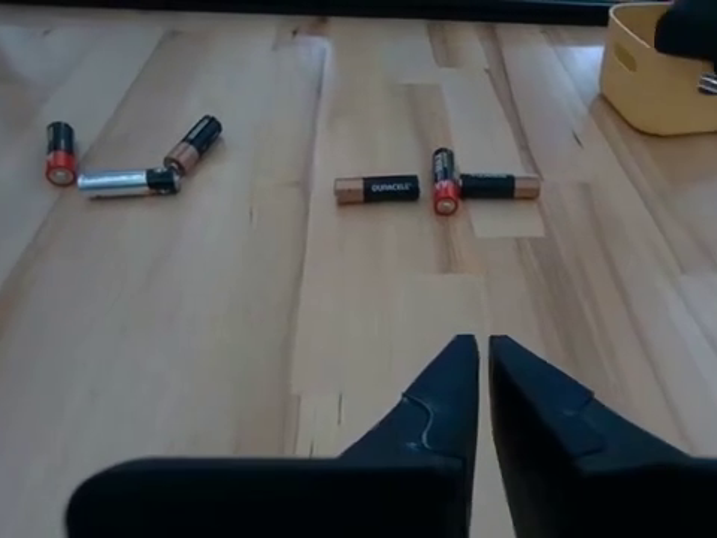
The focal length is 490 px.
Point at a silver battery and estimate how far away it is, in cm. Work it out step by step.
Position in the image: (109, 184)
Endpoints: (78, 185), (179, 180)
Apparent span = √((179 − 78)² + (185 − 180)²) = 101 px
True span ≈ 5.3 cm
Depth = focal length × true span ÷ apparent span = 490 × 5.3 ÷ 101 = 25.7 cm
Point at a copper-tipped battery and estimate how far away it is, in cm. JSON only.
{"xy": [190, 150], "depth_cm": 28.9}
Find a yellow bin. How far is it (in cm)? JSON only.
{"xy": [647, 79], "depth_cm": 33.4}
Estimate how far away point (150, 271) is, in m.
0.238
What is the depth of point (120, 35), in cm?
40.6
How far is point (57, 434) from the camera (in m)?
0.182
